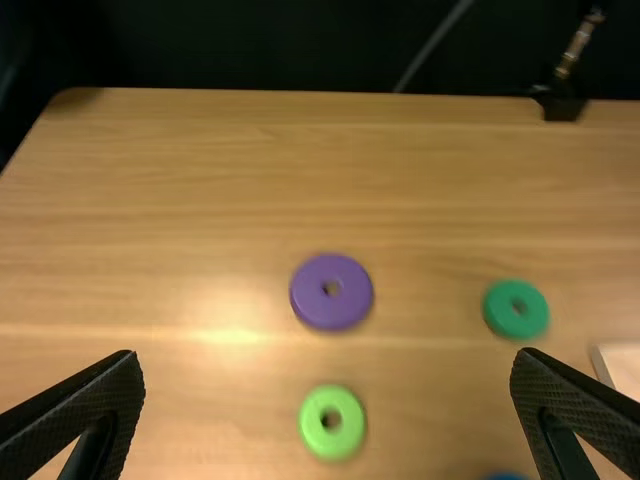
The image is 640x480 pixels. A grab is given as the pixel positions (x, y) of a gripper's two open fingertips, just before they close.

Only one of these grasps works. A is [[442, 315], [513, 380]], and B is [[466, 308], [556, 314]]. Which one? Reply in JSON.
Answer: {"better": "B", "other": "misses"}

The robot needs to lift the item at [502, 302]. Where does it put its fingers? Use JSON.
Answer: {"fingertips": [[479, 283], [547, 346]]}

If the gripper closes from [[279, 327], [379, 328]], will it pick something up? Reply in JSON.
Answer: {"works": false, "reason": "slips"}

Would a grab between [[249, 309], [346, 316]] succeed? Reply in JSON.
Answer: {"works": false, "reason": "finger_hits_object"}

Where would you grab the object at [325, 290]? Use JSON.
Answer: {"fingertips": [[283, 293], [378, 297]]}

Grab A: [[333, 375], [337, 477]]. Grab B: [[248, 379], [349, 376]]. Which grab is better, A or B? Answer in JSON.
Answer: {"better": "A", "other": "misses"}

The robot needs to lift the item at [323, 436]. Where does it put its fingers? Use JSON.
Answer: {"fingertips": [[287, 414], [376, 432]]}

